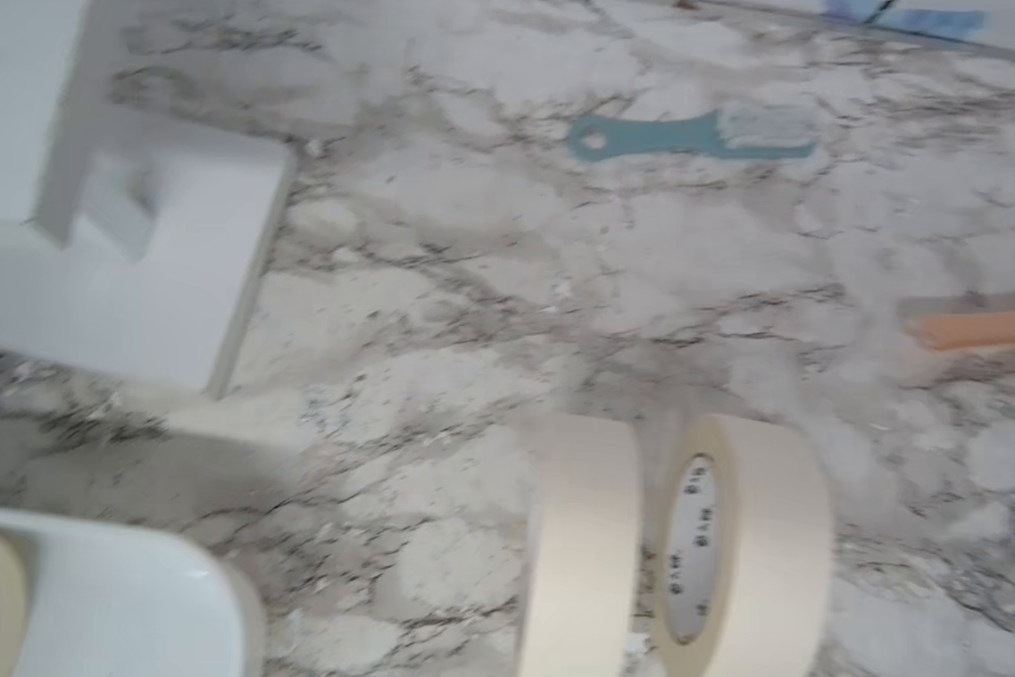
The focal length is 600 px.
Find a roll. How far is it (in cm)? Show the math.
Location: (580, 543)
Endpoints: (525, 560), (638, 568)
Apparent size = √((638 − 525)² + (568 − 560)²) = 113 px
Physical size ≈ 4.0 cm
Depth = focal length × physical size ÷ apparent size = 600 × 4.0 ÷ 113 = 21.2 cm
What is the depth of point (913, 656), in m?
0.322
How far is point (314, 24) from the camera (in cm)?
40.2
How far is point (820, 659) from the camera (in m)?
0.319
